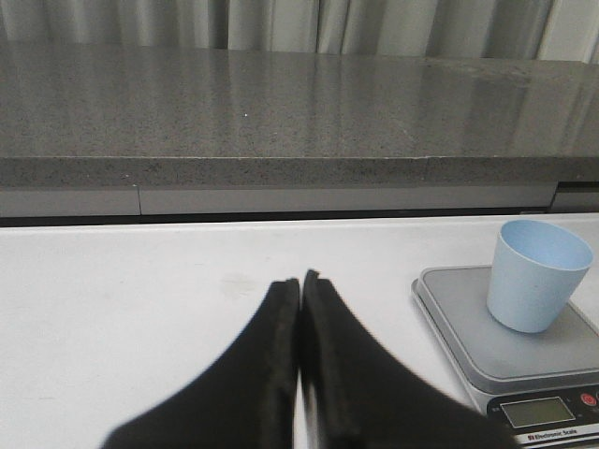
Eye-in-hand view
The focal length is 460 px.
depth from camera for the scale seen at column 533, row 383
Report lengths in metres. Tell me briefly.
0.373 metres or so.

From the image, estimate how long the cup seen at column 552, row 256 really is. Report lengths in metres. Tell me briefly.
My estimate is 0.099 metres.

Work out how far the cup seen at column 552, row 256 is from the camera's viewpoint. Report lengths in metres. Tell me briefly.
0.411 metres from the camera.

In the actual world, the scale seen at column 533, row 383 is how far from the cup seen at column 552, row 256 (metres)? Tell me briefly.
Looks like 0.110 metres.

